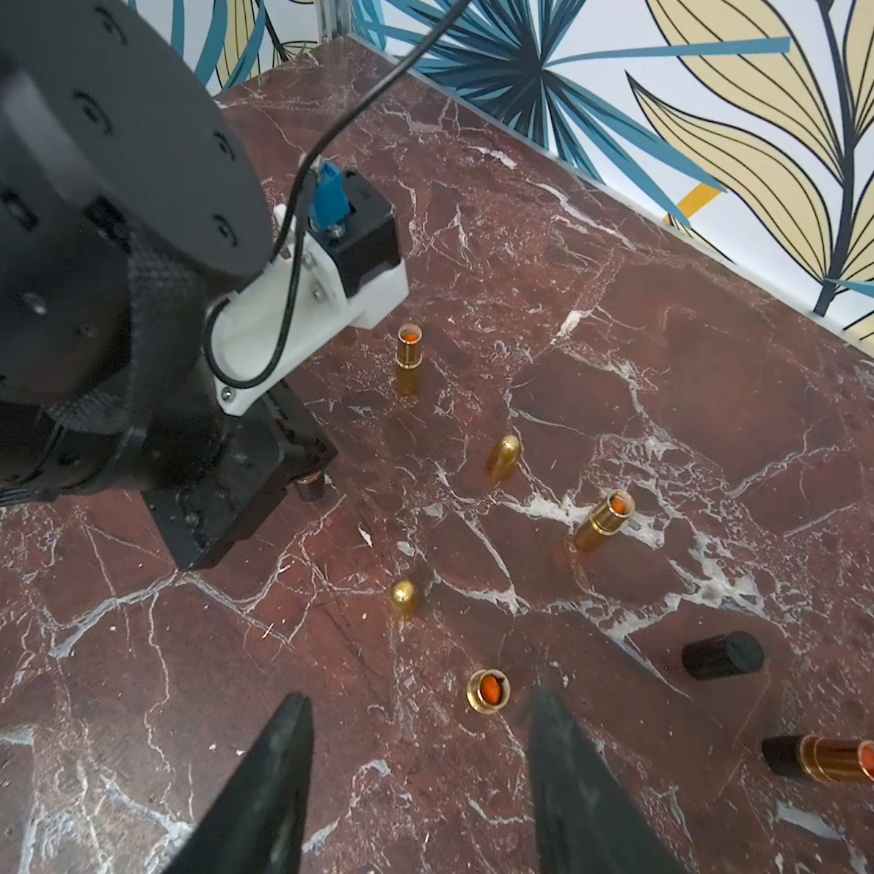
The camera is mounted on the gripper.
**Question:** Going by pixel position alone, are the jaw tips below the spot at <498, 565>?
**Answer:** yes

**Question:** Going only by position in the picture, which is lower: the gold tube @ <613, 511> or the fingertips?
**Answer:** the fingertips

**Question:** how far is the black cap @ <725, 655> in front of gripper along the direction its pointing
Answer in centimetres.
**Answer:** 12.9

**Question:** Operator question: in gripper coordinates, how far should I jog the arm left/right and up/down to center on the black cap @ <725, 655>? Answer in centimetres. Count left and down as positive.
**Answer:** -16.6, 13.3

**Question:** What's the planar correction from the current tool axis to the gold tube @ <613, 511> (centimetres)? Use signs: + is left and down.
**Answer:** -11.2, 7.8

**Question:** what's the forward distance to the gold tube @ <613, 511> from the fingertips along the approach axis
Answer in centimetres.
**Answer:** 17.7

